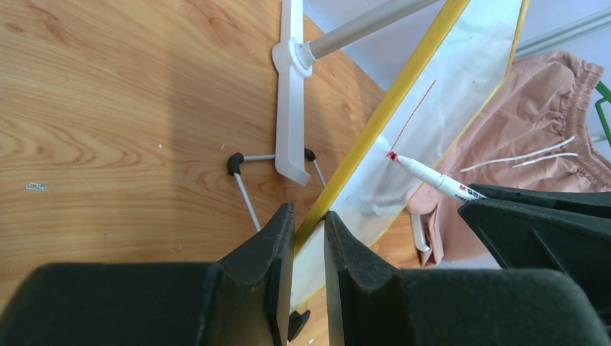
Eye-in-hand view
Ignoring left-right and up-down, how far ahead of the fingers along the gripper's axis is the white marker @ <446, 185>? ~2.5 cm
Find the depth of the tiny white tag @ <39, 187>. ~16.6 cm
does the tool need to go right to center on the tiny white tag @ <39, 187>
Yes or no? no
How far left/right must the TCP travel to sit in line with the white marker @ <446, 185>? right: 7.4 cm
